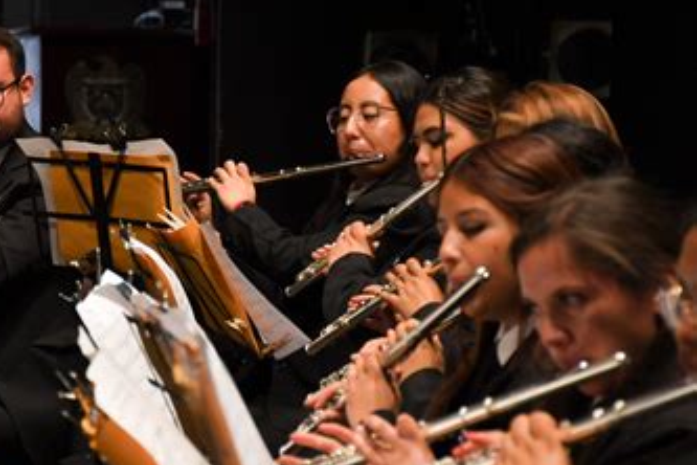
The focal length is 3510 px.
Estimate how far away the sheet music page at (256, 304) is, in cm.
735.6
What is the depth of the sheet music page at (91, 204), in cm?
764.6
